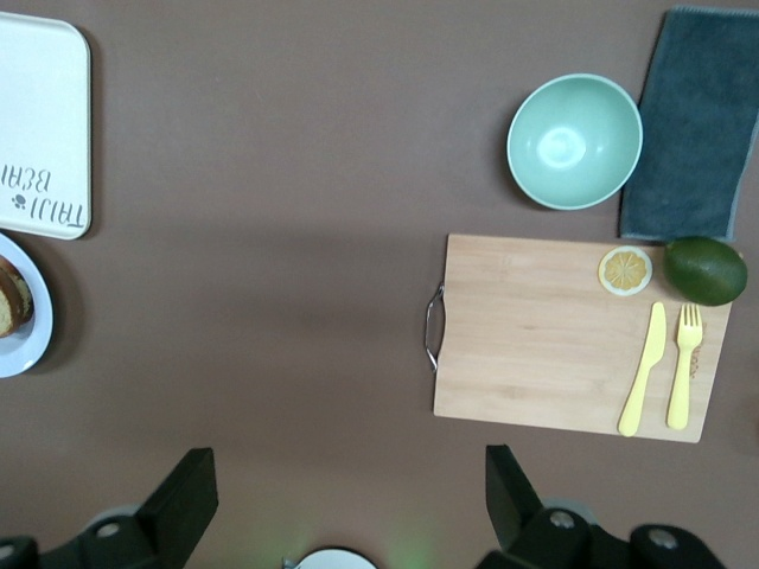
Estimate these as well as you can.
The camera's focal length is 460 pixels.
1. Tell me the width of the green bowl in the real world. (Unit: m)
0.13 m
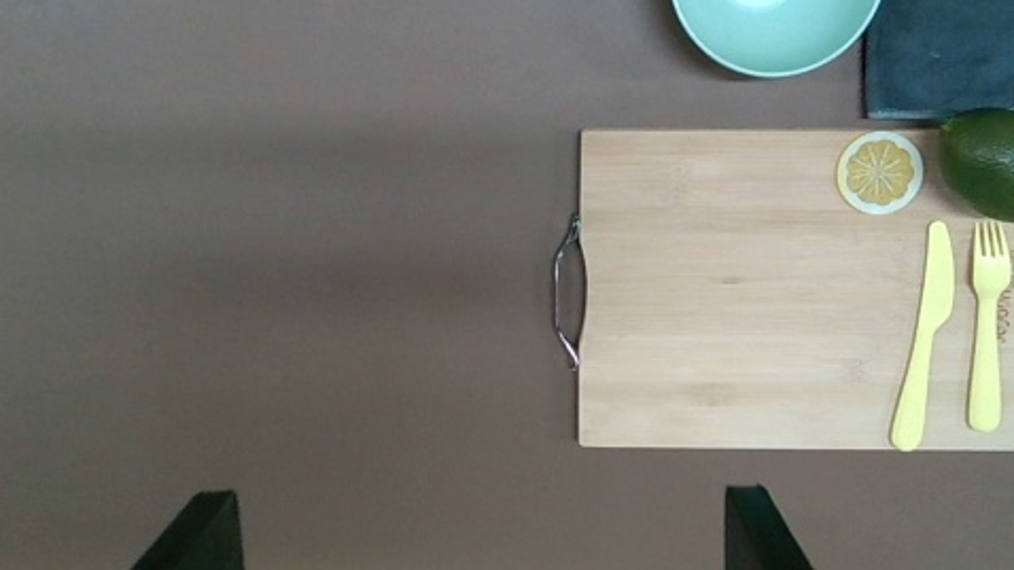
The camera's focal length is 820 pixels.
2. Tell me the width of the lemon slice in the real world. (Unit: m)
0.06 m
